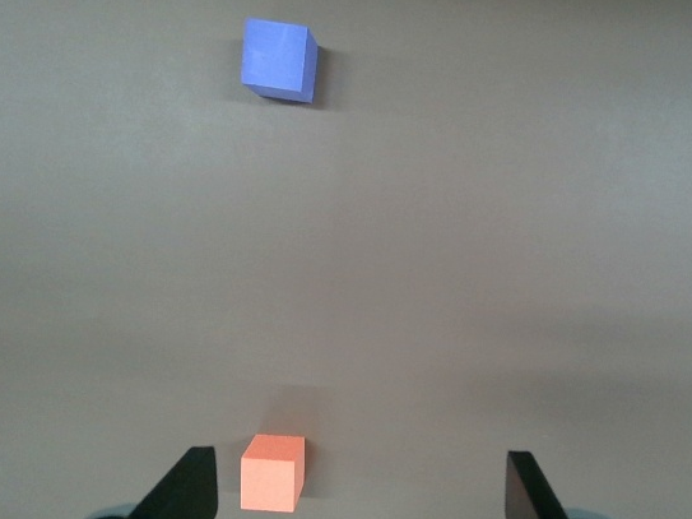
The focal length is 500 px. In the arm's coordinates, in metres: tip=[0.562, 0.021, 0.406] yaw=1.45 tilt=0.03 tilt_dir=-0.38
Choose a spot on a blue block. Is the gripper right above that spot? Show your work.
Blue block: at (281, 51)
Where the gripper would land: (388, 280)
Error right in the image ≈ -0.099 m
Error up in the image ≈ 0.232 m
Image right, in the arm's axes = (cos(yaw), sin(yaw)) = (cos(1.45), sin(1.45)) = (0.121, 0.993)
Image up, in the arm's axes = (-sin(yaw), cos(yaw)) = (-0.993, 0.121)
Move = error right · image right + error up · image up = -0.099 · (0.121, 0.993) + 0.232 · (-0.993, 0.121) = (-0.242, -0.070) m
New position = tip + move = (0.562, 0.021) + (-0.242, -0.070) = (0.320, -0.049) m
Length of the move = √((-0.242)² + (-0.070)²) = 0.252 m
Lined up (within 0.02 m)? 0.252 ≥ 0.02, so no
